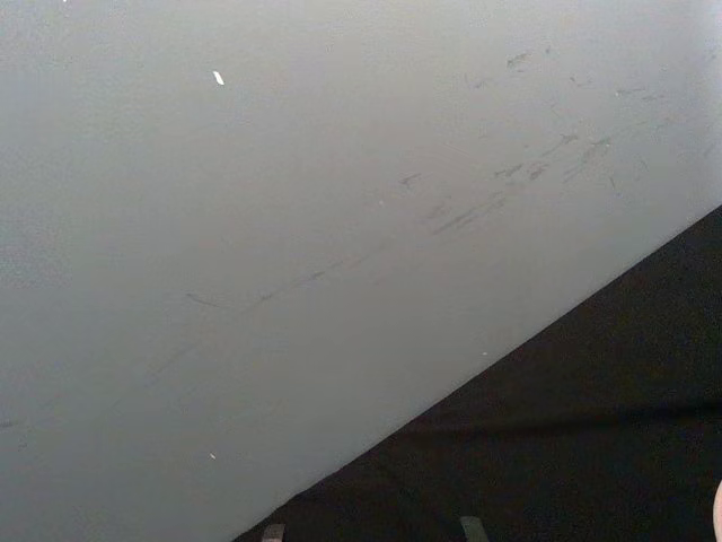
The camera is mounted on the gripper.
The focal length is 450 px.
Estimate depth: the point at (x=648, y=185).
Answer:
Around 0.488 m.
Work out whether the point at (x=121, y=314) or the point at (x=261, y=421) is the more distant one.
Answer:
The point at (x=261, y=421) is the farther one.
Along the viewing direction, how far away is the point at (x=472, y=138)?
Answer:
It's about 0.419 m away.
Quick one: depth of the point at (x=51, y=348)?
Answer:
0.328 m, roughly.
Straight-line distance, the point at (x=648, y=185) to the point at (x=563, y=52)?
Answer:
Approximately 0.178 m.
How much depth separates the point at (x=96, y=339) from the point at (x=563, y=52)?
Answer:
Around 0.099 m, I think.
